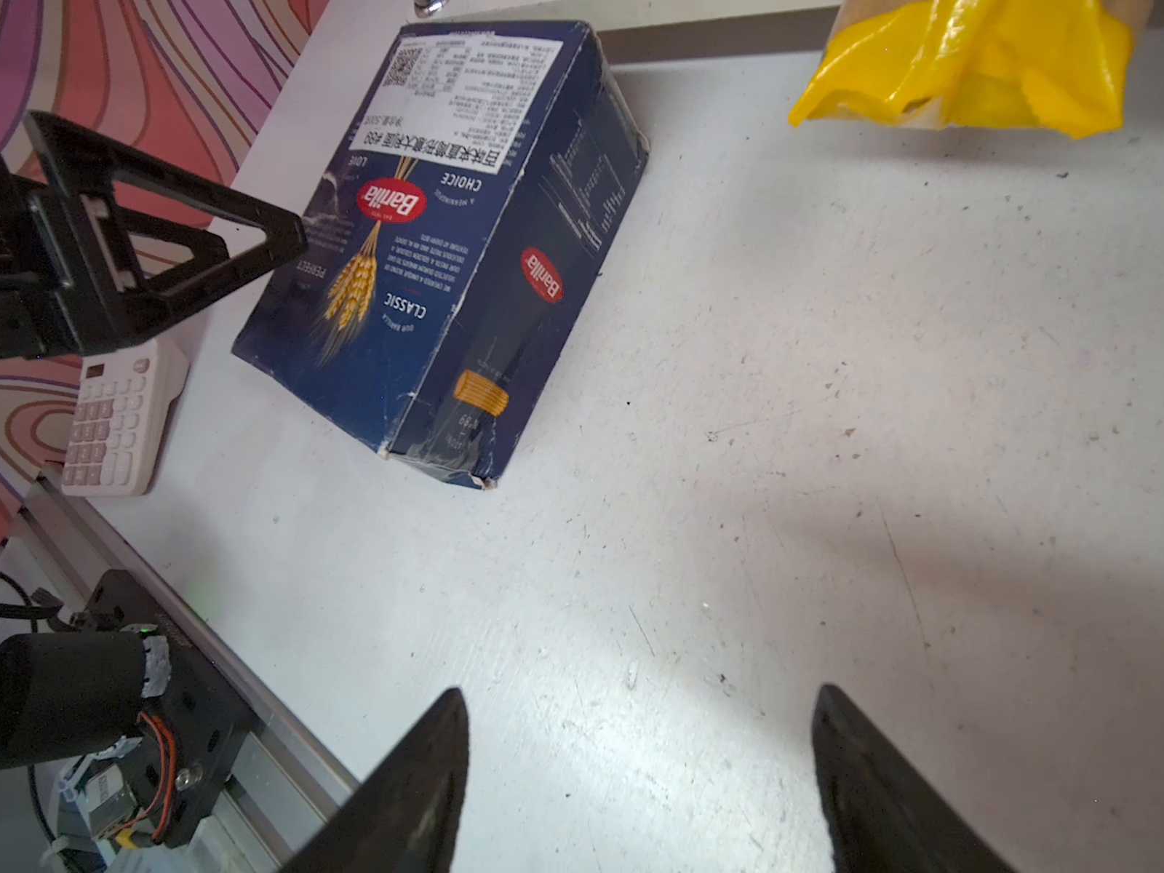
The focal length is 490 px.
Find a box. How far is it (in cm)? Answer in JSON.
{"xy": [446, 249], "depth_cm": 21.3}
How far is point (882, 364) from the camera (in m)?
0.200
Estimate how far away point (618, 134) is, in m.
0.247
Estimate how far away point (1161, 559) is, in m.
0.153
